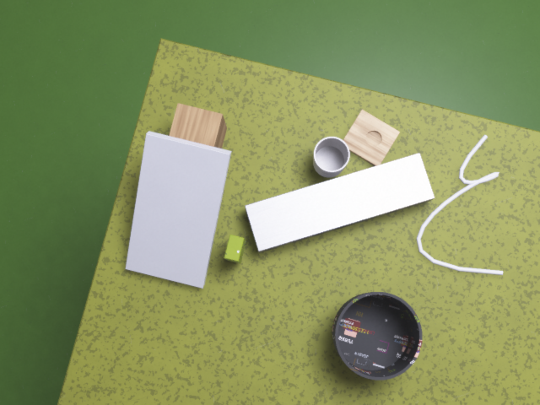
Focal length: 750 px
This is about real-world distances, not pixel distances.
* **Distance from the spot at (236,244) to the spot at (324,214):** 12.5 centimetres
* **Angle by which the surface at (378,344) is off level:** 0°
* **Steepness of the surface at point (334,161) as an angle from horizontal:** 0°
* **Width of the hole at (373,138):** 2.2 centimetres
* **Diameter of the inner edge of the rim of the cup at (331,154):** 4.4 centimetres
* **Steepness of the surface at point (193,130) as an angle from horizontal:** 0°
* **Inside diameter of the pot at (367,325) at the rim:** 10.2 centimetres
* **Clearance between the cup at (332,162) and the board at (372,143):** 0.5 centimetres
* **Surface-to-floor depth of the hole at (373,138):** 0.7 centimetres
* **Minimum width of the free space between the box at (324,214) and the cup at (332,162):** 0.6 centimetres
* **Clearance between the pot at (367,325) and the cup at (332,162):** 16.2 centimetres
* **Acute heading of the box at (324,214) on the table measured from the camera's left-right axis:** 17°
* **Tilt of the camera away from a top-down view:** 7°
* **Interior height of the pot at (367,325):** 7.1 centimetres
